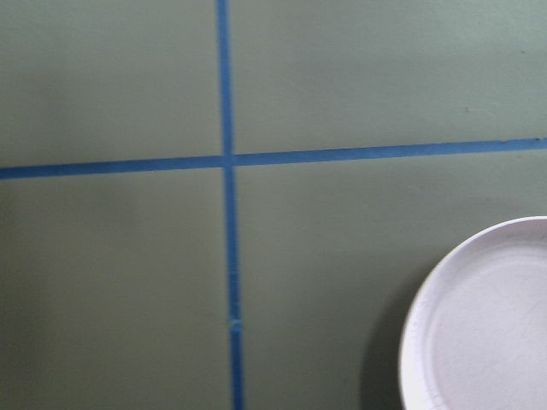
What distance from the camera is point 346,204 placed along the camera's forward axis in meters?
0.33

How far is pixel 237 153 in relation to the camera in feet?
1.08

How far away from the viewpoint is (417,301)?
305 mm

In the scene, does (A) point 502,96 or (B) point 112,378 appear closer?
(B) point 112,378

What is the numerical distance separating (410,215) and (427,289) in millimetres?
62

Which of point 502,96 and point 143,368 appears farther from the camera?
point 502,96

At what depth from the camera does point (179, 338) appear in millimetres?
320

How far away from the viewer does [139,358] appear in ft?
1.04

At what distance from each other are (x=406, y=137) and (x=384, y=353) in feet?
0.59

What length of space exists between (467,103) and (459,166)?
5.5cm

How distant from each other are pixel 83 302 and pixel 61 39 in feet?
0.72

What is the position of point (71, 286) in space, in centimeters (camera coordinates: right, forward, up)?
(-16.3, 32.0, -6.4)

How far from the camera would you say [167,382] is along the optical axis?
0.32m

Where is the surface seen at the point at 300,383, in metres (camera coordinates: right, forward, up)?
(0.021, 0.321, -0.142)

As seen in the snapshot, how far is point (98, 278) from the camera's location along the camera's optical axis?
0.32 meters

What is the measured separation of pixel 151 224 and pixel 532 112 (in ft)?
1.10

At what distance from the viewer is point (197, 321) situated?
0.32 meters

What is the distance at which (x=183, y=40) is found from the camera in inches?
13.16

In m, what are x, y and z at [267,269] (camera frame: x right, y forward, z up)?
(-0.005, 0.326, -0.051)

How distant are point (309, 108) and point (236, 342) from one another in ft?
0.67
